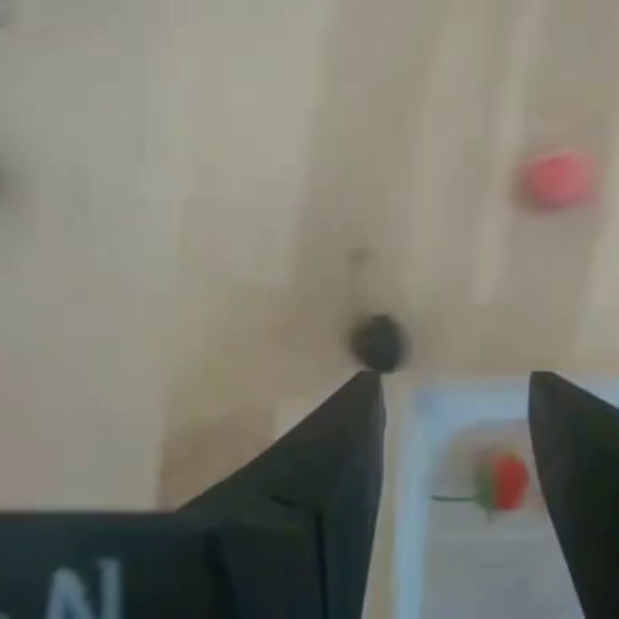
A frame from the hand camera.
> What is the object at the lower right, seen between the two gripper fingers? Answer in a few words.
A strawberry with a green stem
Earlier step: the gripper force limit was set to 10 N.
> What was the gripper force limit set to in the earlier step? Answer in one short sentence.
The gripper force limit was set to 10 N.
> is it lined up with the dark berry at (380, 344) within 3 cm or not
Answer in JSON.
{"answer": false}
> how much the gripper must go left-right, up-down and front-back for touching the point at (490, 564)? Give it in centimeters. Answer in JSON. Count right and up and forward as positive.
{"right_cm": 3.9, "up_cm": -16.4, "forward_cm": 12.2}
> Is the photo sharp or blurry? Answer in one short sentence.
The photo is blurry.
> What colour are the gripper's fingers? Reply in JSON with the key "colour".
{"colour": "black"}
